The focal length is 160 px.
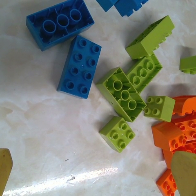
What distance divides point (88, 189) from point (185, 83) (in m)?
0.228

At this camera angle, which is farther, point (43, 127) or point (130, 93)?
point (130, 93)

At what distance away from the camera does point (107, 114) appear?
21.1 centimetres

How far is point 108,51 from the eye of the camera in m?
0.212

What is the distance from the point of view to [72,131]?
190 mm

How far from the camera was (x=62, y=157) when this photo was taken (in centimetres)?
18.5

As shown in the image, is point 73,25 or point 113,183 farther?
point 113,183

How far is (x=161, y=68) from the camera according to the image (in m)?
0.234

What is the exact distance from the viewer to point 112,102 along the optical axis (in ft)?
0.656

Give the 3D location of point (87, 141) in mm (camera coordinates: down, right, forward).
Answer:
(54, -13, 199)

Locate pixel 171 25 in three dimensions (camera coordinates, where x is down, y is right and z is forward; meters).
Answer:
(-0.097, 0.097, 0.218)

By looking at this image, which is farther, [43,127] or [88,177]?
[88,177]

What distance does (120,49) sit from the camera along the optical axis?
0.722 feet

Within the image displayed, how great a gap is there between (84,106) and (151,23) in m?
0.164

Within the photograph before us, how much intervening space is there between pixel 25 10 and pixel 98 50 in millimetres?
88

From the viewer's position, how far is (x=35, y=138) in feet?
0.563

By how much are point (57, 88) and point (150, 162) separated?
17.8cm
